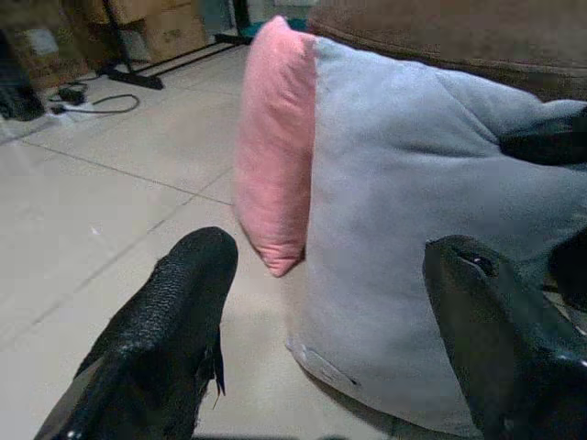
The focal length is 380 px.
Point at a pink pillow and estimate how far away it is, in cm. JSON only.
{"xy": [276, 135], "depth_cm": 54.4}
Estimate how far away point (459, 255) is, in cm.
7.8
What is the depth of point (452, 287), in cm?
7.9
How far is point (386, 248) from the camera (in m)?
0.320
